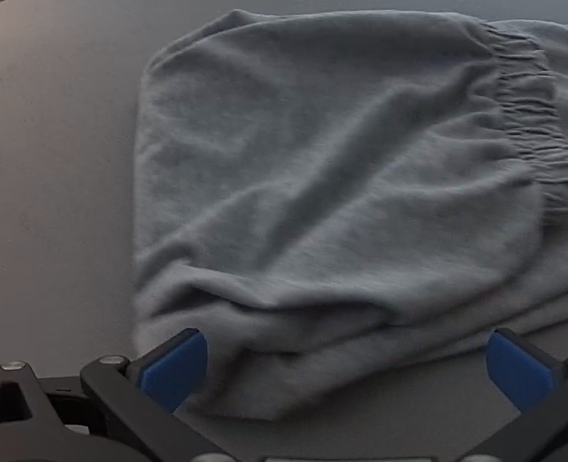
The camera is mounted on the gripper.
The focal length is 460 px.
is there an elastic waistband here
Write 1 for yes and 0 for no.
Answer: 1
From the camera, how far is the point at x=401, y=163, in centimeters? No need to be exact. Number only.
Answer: 24
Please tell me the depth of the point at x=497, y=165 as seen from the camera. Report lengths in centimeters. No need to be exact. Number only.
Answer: 23
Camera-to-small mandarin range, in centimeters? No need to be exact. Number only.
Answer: Not in the image
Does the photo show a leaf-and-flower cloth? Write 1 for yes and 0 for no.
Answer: 0
